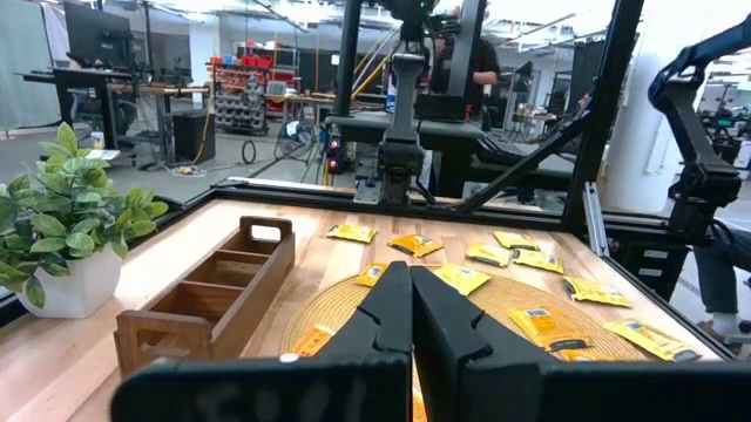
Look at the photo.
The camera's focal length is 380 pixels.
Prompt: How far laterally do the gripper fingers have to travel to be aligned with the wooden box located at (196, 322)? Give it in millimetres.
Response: It's 154mm to the left.

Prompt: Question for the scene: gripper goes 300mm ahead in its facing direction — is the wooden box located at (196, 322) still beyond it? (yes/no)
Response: no

